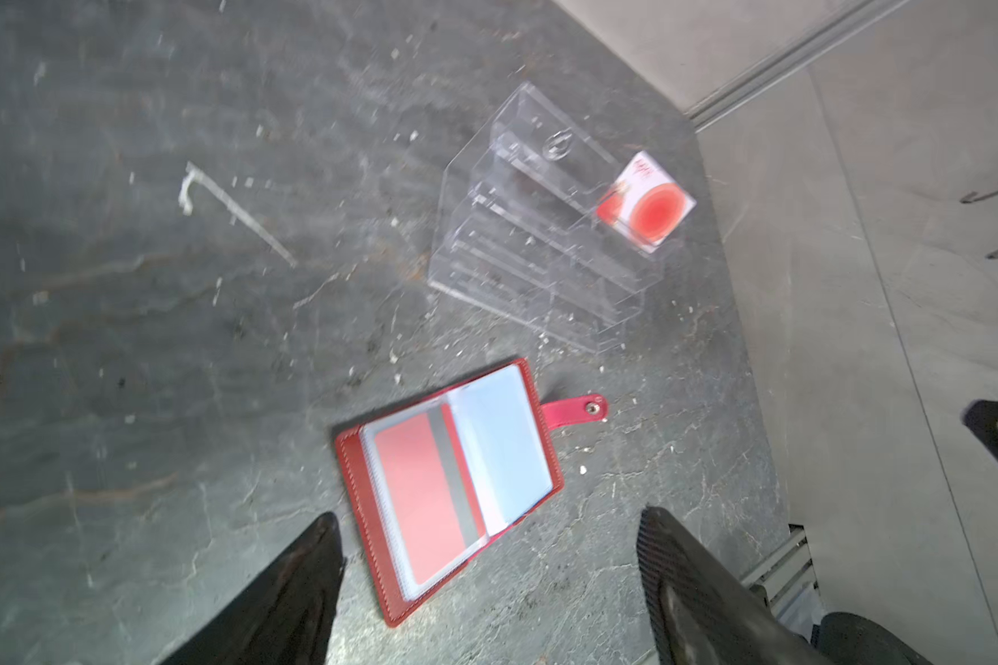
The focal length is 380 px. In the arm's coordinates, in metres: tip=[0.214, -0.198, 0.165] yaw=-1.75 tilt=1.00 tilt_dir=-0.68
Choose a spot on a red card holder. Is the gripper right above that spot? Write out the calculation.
Red card holder: at (587, 408)
Spot straight below the gripper: (319, 509)
Gap right in the image ≈ 0.192 m
Gap up in the image ≈ 0.064 m
Image right, in the arm's axes = (cos(yaw), sin(yaw)) = (cos(-1.75), sin(-1.75)) = (-0.178, -0.984)
Image up, in the arm's axes = (-sin(yaw), cos(yaw)) = (0.984, -0.178)
Move = gap right * image right + gap up * image up = 0.192 * (-0.178, -0.984) + 0.064 * (0.984, -0.178) = (0.029, -0.200) m
Target = tip + move = (0.214, -0.198) + (0.029, -0.200) = (0.243, -0.398) m
Length of the move = sqrt(0.029^2 + (-0.200)^2) = 0.202 m
Lined up (within 0.02 m)? 0.202 >= 0.02, so no
